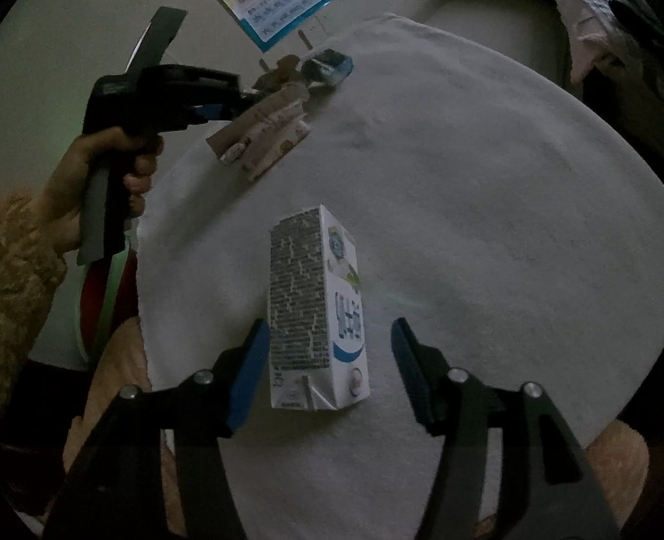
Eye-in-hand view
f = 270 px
how far is it the spot at (411,51) to the spot at (384,329)
(Unit: cm) Round it. Say it as you would aloud.
Answer:
thirty centimetres
Give the depth of the spot at (480,167) relative to the camera. (Unit: cm) Round it. Say it as you would aloud.
Answer:
sixteen centimetres
Tell me the distance from the viewpoint to the spot at (489,118). (Unit: cm) Round it. Say it as you would aloud.
Answer:
seventeen centimetres
What's the straight distance from the spot at (480,167) over to the spot at (489,118), in cm? Round it. Say it as you would aloud.
Answer:
six centimetres
Please determine how far apart the spot at (304,79) and the spot at (377,389) are. (Unit: cm) Round it. Say it as you would aloud.
Answer:
twenty-nine centimetres
Depth estimate for the spot at (239,280), please. (Unit: cm) Round it. Say it as you would aloud.
Answer:
twenty-two centimetres
